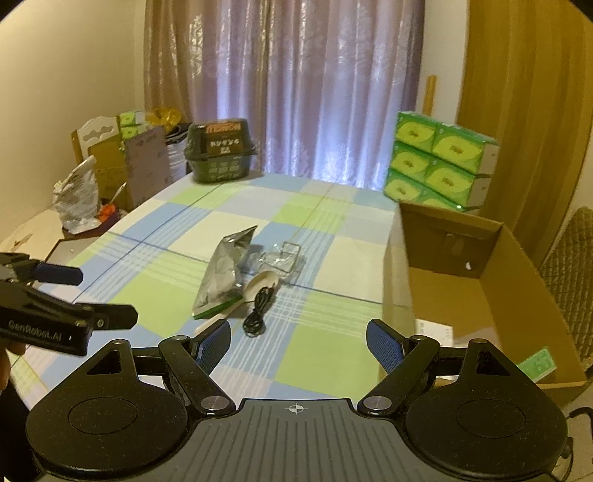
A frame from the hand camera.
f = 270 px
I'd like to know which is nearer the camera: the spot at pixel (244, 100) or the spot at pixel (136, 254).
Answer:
The spot at pixel (136, 254)
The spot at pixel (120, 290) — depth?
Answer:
402 millimetres
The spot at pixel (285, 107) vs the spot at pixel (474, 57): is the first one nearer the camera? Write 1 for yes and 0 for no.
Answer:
0
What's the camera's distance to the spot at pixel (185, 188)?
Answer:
729 millimetres
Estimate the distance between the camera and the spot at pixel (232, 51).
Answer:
1286 millimetres
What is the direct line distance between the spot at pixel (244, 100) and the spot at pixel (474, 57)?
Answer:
1296 millimetres
